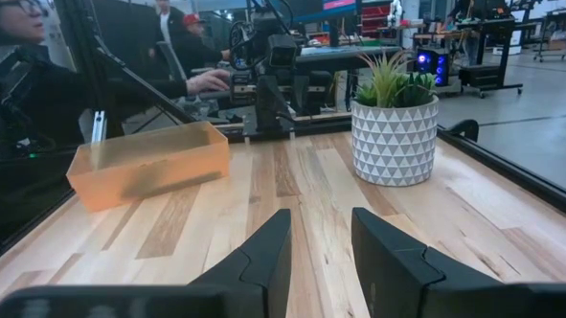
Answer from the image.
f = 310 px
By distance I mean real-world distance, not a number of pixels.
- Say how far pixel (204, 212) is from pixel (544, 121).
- 378.0cm
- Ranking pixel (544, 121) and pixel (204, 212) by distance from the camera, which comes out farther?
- pixel (544, 121)
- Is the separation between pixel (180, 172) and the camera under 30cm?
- no
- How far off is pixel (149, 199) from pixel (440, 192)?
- 45.3cm
